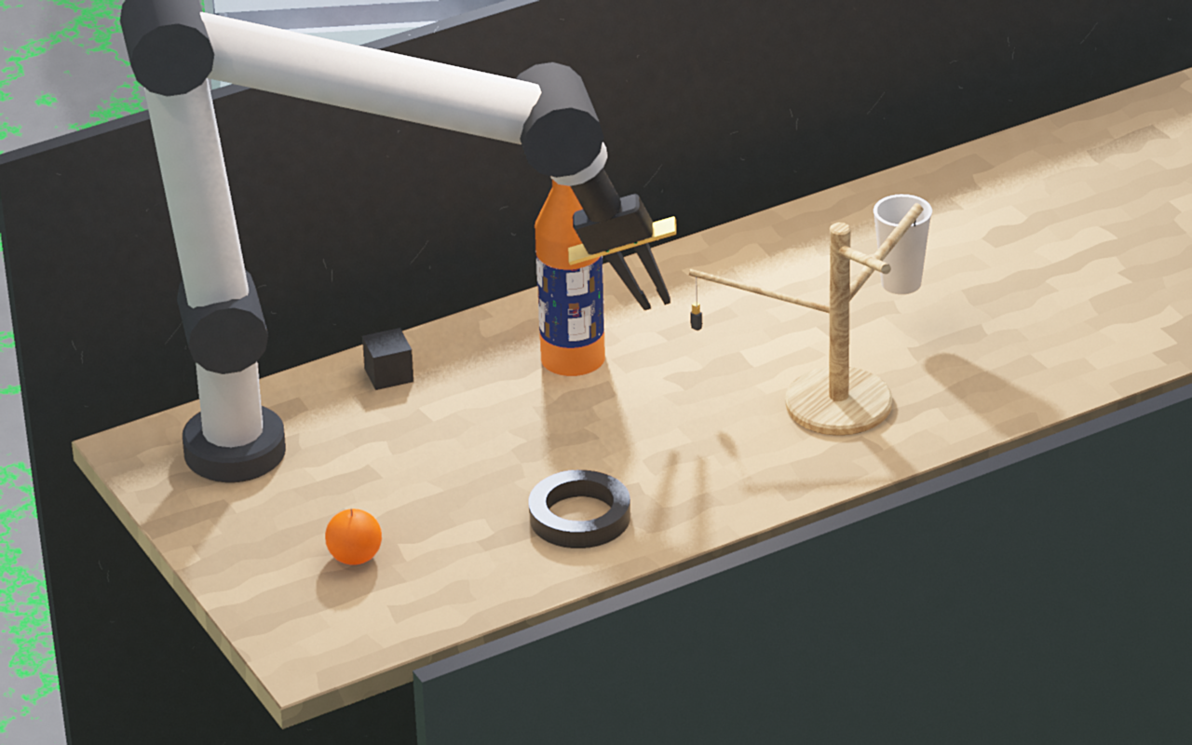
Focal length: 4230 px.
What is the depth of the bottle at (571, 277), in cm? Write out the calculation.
Actual span ≈ 7.5 cm
Endpoints: (538, 279), (603, 276)
Apparent span = √((603 − 538)² + (279 − 276)²) = 65 px
Distance = focal length × actual span ÷ apparent span = 4230 × 7.5 ÷ 65 = 488.1 cm
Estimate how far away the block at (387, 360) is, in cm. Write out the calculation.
Actual span ≈ 6.5 cm
Endpoints: (382, 331), (393, 386)
Apparent span = √((393 − 382)² + (386 − 331)²) = 56 px
Distance = focal length × actual span ÷ apparent span = 4230 × 6.5 ÷ 56 = 491.0 cm
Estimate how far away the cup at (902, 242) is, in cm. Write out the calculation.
Actual span ≈ 11.5 cm
Endpoints: (902, 195), (902, 294)
Apparent span = 294 − 195 = 99 px
Distance = focal length × actual span ÷ apparent span = 4230 × 11.5 ÷ 99 = 491.4 cm
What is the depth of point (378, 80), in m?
4.52
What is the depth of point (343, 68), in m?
4.51
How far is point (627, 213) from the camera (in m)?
4.70
